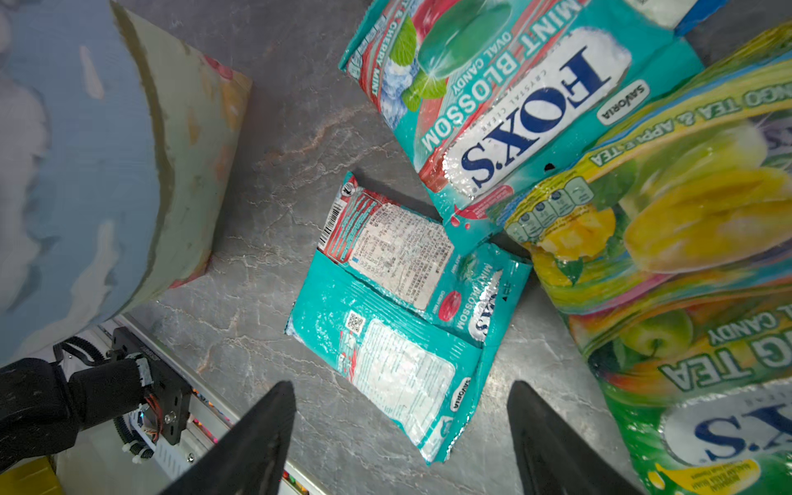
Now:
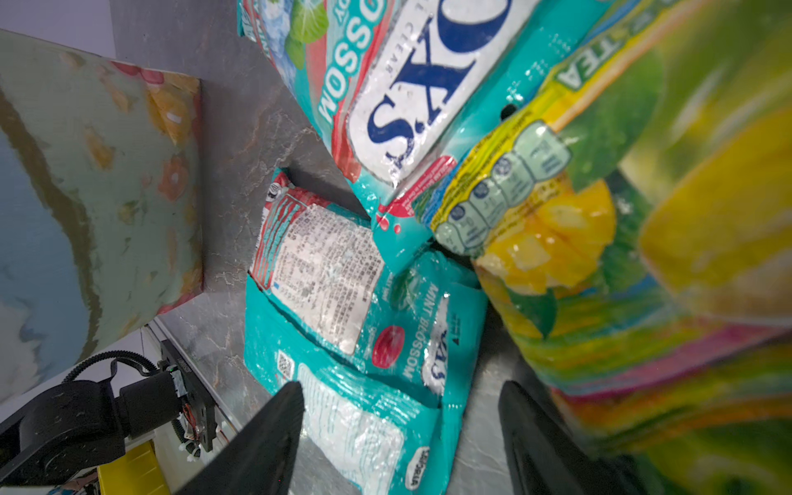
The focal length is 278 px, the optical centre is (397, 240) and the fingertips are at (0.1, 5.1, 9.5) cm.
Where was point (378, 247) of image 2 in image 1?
[448, 237]
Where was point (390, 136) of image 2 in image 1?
[477, 167]
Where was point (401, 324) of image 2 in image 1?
[460, 291]
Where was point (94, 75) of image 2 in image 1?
[195, 64]
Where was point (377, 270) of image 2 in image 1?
[448, 252]
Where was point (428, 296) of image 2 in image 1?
[484, 272]
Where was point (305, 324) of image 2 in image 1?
[382, 288]
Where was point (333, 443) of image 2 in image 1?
[392, 382]
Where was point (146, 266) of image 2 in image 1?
[188, 237]
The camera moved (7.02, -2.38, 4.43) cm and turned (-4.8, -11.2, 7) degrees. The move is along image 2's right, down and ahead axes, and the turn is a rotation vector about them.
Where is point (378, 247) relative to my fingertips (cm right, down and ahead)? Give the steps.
Same point in image 1: (448, 237)
Lens distortion: small
With the camera's turn undone = (448, 237) rotated by (4.8, 11.2, -7) degrees = (505, 203)
Disparity in x = 505 − 378 = 127 px
Pixels from centre = 505 − 397 = 108 px
Depth = (focal length × move right − pixels from centre × move ahead) / disparity = (278 × 7.02 − 108 × 4.43) / 127 = (1951.56 − 478.44) / 127 = 1473.12 / 127 = 11.6 cm
Right of the camera = (x − centre x) × depth / focal length = (378 − 397) × 11.6 / 278 = -0.8 cm
Down from the camera = (y − centre y) × depth / focal length = (247 − 240) × 11.6 / 278 = 0.3 cm
From the fingertips = (right, down, depth) − fingertips = (-0.8, 0.3, 11.6) − (0.1, 5.1, 9.5) = (-0.9, -4.8, 2.1) cm
If I closed now, would that point be between the fingertips? no
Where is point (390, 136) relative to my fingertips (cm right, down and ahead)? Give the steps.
Same point in image 1: (477, 167)
Lens distortion: small
With the camera's turn undone = (477, 167) rotated by (4.8, 11.2, -7) degrees = (531, 121)
Disparity in x = 531 − 390 = 141 px
Pixels from centre = 531 − 397 = 134 px
Depth = (focal length × move right − pixels from centre × move ahead) / disparity = (278 × 7.02 − 134 × 4.43) / 141 = (1951.56 − 593.62) / 141 = 1357.94 / 141 = 9.6 cm
Right of the camera ≈ -0.3 cm
Down from the camera ≈ -3.4 cm
From the fingertips = (right, down, depth) − fingertips = (-0.3, -3.4, 9.6) − (0.1, 5.1, 9.5) = (-0.4, -8.5, 0.1) cm
If I closed now, would that point be between the fingertips? no
